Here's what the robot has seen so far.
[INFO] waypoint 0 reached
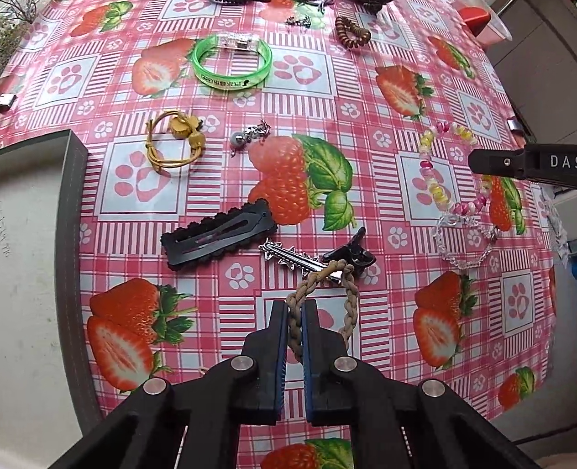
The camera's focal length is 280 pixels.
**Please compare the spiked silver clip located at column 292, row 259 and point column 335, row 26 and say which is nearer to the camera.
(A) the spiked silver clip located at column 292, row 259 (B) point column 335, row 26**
A

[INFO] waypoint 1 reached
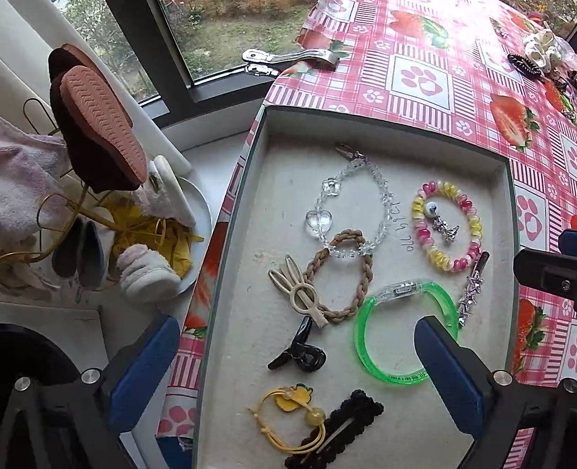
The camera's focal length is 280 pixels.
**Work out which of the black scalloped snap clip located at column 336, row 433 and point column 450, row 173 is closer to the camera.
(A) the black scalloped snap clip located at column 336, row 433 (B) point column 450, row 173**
A

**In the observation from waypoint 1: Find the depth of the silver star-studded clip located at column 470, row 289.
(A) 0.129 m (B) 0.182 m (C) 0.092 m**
B

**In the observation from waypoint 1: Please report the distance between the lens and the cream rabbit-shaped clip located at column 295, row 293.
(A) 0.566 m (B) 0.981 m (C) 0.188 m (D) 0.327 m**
C

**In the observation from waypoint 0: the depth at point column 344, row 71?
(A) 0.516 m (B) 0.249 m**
B

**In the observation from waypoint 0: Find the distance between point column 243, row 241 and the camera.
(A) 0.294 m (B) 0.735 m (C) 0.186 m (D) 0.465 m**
C

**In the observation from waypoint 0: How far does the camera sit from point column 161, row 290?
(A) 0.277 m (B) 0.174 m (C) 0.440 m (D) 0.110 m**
B

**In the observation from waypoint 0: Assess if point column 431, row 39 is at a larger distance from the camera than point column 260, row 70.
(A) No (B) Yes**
B

